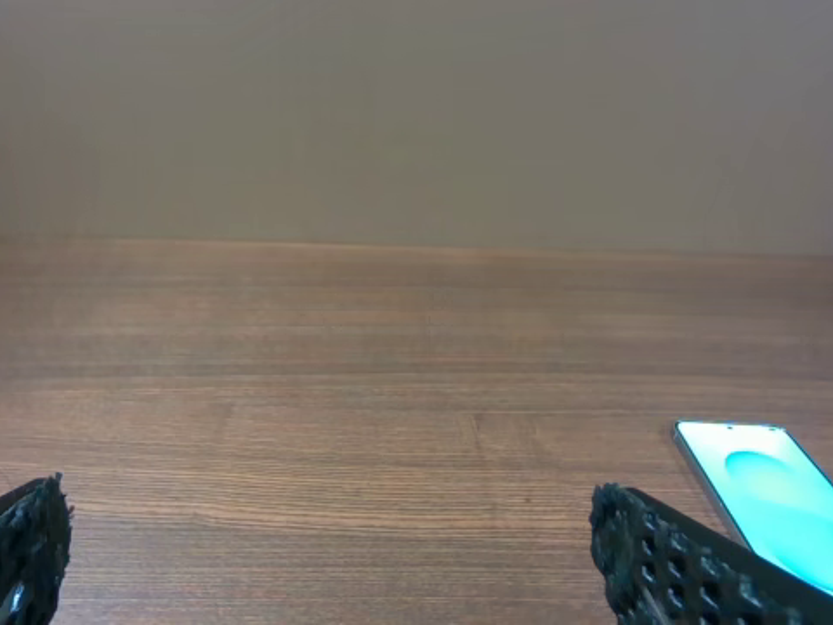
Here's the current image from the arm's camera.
Question: I need the offset from my fingertips to the phone along my own left/right, up/down and forward/back axes.
A) left 24.1 centimetres; down 15.6 centimetres; forward 15.4 centimetres B) right 24.1 centimetres; up 15.6 centimetres; forward 15.4 centimetres C) left 24.1 centimetres; up 15.6 centimetres; forward 15.4 centimetres D) right 24.1 centimetres; down 15.6 centimetres; forward 15.4 centimetres
Answer: D

